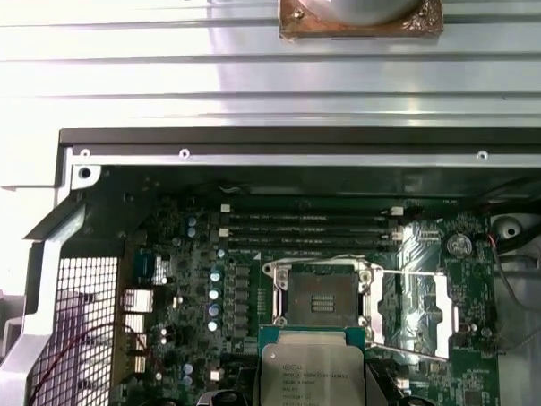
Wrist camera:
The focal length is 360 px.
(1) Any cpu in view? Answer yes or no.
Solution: Yes.
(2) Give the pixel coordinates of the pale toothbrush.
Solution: No pale toothbrush in view, so I can't say.
